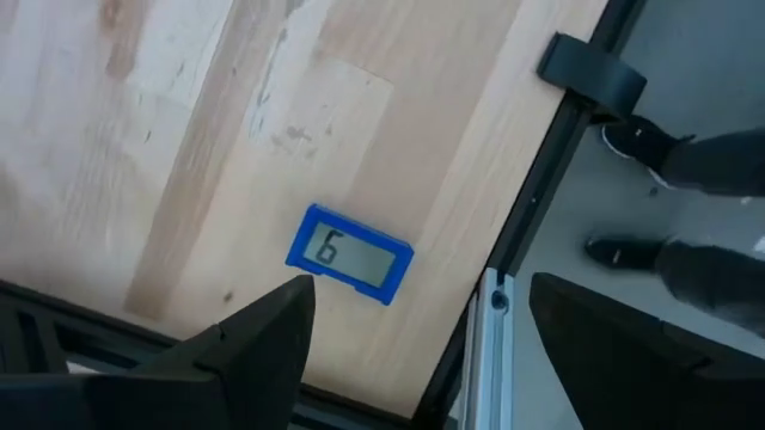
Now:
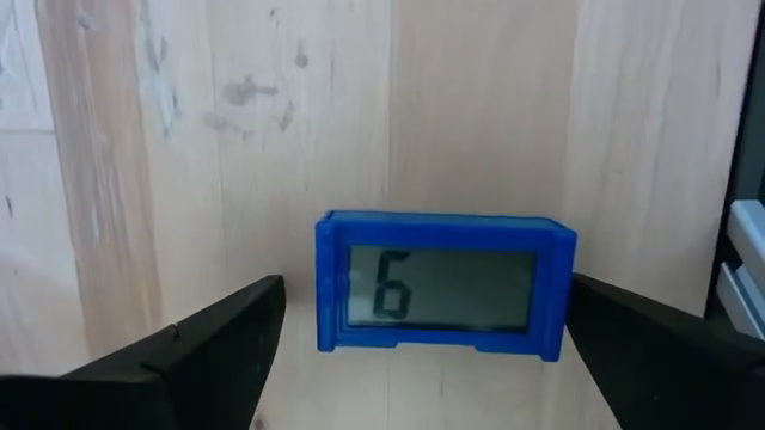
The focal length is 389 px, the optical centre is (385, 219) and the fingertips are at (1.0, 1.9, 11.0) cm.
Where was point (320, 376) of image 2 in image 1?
[278, 275]
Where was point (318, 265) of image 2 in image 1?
[301, 226]
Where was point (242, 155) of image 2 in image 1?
[283, 160]
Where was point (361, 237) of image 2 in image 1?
[324, 220]
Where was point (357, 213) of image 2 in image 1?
[326, 209]
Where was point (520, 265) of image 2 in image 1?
[388, 259]
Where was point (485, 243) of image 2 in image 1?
[377, 243]
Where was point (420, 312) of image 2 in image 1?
[337, 263]
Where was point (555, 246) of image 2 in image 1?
[404, 254]
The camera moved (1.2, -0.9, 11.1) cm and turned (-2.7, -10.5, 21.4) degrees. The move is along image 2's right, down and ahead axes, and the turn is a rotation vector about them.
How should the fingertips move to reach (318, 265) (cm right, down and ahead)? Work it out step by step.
Same point in image 1: (301, 226)
Lens distortion: small
Corrected for the turn = (301, 226) rotated by (2.7, 10.5, -21.4) degrees = (377, 225)
Parallax in x = 377 - 318 = 59 px
Pixels from centre = 377 - 385 = -8 px
Depth = (focal length * move right - pixels from centre * move ahead) / parallax = (389 * 1.2 - (-8) * 11.1) / 59 = (466.8 - (-88.8)) / 59 = 555.6 / 59 = 9.4 cm
Right of the camera = (x - centre x) * depth / focal length = (318 - 385) * 9.4 / 389 = -1.6 cm
Down from the camera = (y - centre y) * depth / focal length = (265 - 219) * 9.4 / 389 = 1.1 cm
From the fingertips = (right, down, depth) - fingertips = (-1.6, 1.1, 9.4) - (1.0, 1.9, 11.0) = (-2.6, -0.8, -1.6) cm
Would closing now pinch that exact spot? maybe
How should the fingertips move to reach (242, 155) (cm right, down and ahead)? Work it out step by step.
Same point in image 1: (283, 160)
Lens distortion: small
Corrected for the turn = (283, 160) rotated by (2.7, 10.5, -21.4) degrees = (337, 171)
Parallax in x = 337 - 242 = 95 px
Pixels from centre = 337 - 385 = -48 px
Depth = (focal length * move right - pixels from centre * move ahead) / parallax = (389 * 1.2 - (-48) * 11.1) / 95 = (466.8 - (-532.8)) / 95 = 999.6 / 95 = 10.5 cm
Right of the camera = (x - centre x) * depth / focal length = (242 - 385) * 10.5 / 389 = -3.9 cm
Down from the camera = (y - centre y) * depth / focal length = (155 - 219) * 10.5 / 389 = -1.7 cm
From the fingertips = (right, down, depth) - fingertips = (-3.9, -1.7, 10.5) - (1.0, 1.9, 11.0) = (-4.9, -3.6, -0.5) cm
Would closing now pinch that exact spot? no
